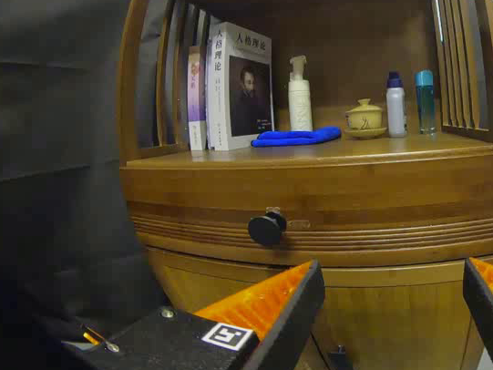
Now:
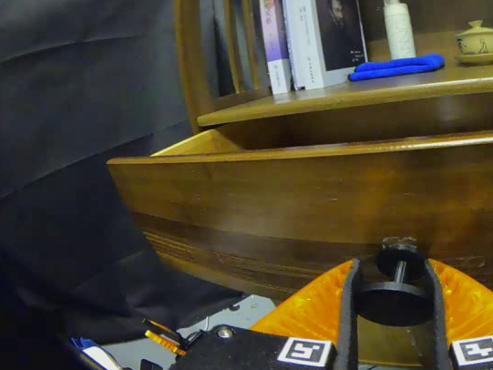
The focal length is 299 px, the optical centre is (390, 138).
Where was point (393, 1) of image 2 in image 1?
[297, 77]
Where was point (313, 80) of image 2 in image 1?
[220, 143]
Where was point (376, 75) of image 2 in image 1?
[273, 143]
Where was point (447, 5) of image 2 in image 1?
[350, 78]
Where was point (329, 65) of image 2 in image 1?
[235, 131]
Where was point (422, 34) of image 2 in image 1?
[321, 107]
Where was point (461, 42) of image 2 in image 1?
[348, 118]
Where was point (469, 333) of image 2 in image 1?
on the gripper
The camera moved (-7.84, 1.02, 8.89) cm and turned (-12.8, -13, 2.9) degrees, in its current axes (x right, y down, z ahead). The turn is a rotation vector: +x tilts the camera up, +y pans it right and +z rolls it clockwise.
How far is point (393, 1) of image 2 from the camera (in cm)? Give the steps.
Same point in image 1: (297, 77)
Lens distortion: too large to triangulate
Depth by eye ≈ 49.0 cm
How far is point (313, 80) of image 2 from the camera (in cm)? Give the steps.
Same point in image 1: (220, 143)
Lens distortion: too large to triangulate
Depth by eye ≈ 44.5 cm
